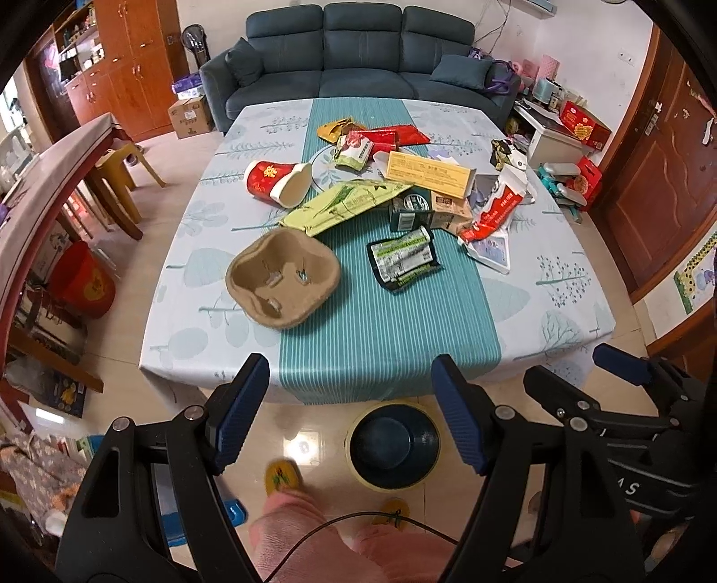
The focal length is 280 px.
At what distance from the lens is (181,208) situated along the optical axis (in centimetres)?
131.4

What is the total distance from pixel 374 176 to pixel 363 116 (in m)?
0.241

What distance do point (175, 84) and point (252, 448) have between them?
2565 mm

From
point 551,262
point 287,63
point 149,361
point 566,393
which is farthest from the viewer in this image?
point 287,63

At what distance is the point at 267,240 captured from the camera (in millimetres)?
281

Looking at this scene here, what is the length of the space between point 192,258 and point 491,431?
0.362 m

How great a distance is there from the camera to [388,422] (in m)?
0.811

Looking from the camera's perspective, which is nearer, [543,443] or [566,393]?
[543,443]

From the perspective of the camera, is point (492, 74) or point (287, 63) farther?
point (287, 63)

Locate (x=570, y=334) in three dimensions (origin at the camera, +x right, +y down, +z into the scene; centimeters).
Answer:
(28.2, 6.7, 27.0)

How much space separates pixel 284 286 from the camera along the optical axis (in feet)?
0.976

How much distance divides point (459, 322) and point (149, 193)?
1.968m

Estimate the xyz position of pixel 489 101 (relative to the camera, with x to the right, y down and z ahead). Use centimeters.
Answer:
(92.9, -123.4, 140.0)

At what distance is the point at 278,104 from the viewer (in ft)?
1.911

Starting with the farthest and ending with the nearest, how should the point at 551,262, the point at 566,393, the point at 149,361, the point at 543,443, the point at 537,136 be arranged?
1. the point at 537,136
2. the point at 551,262
3. the point at 149,361
4. the point at 566,393
5. the point at 543,443

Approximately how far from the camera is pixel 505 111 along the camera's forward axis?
4.689 feet

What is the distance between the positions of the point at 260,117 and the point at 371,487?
35.46 inches

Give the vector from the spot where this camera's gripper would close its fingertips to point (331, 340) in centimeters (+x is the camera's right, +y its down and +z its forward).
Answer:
(-2.1, 2.1, 13.8)

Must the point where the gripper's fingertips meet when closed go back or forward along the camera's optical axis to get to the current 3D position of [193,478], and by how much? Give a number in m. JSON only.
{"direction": "back", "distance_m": 0.079}

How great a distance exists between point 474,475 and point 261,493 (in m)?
0.708

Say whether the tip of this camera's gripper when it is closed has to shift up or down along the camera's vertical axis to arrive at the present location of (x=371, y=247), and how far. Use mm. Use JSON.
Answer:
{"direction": "up", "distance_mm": 78}

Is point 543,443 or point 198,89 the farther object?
point 198,89

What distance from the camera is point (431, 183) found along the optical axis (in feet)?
1.093

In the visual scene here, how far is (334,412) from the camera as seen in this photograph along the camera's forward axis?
2.691 feet

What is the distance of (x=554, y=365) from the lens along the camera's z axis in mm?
392

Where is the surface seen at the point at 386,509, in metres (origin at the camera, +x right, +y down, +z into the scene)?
(0.106, 0.705, 0.641)

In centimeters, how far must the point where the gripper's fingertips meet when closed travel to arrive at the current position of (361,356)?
13.4
